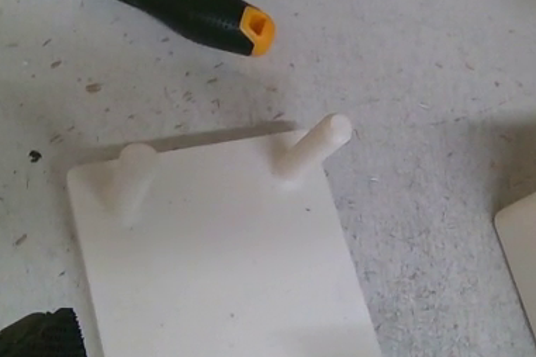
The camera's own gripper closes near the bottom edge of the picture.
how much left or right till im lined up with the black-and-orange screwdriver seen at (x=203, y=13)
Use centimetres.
Roughly 6.1 centimetres left.
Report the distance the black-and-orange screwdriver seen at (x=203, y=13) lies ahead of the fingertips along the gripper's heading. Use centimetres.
20.3 centimetres along the approach axis.
